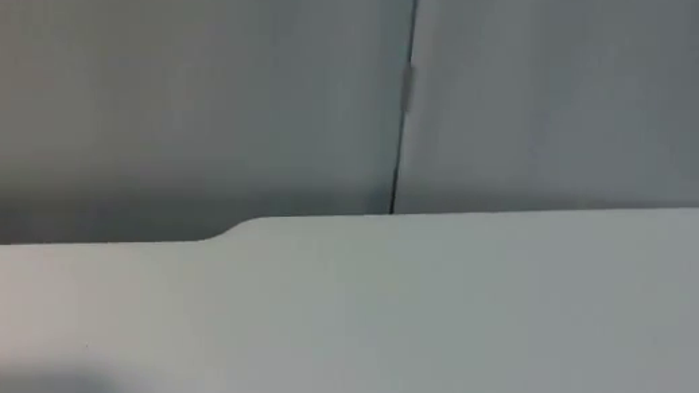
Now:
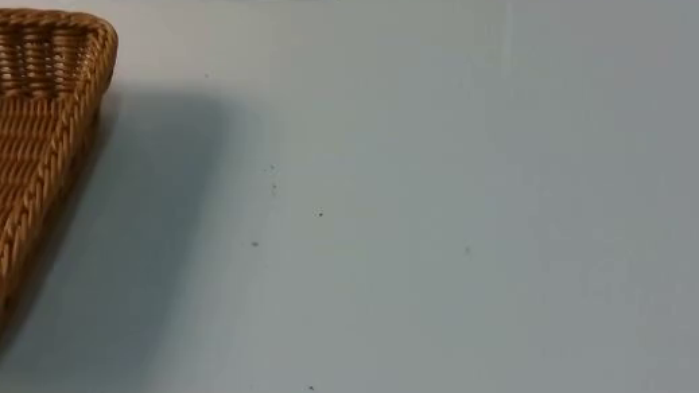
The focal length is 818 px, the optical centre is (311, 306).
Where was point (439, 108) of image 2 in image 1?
[329, 376]
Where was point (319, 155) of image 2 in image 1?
out of view
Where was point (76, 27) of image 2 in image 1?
out of view
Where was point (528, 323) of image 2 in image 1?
out of view
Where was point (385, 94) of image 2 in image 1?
[274, 361]
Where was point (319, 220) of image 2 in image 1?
out of view
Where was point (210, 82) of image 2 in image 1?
[91, 356]
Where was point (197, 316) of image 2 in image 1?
out of view
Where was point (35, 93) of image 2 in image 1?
out of view
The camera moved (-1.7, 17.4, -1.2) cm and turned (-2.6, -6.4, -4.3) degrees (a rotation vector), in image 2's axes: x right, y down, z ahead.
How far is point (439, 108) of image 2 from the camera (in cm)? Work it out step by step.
Match in image 1: (329, 376)
Lens distortion: small
Corrected for the turn = (329, 376) rotated by (2.6, 6.4, 4.3) degrees = (417, 344)
Shift in y = 344 - 108 = 236 px
Pixels from centre = 344 - 306 = 38 px
Depth = (focal length * move down - pixels from centre * move ahead) / shift = (818 * 17.4 - 38 * (-1.2)) / 236 = (14233.2 - (-45.6)) / 236 = 14278.8 / 236 = 60.5 cm
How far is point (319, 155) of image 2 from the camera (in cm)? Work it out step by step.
Match in image 1: out of view, so can't triangulate
Estimated depth ≈ 57.8 cm
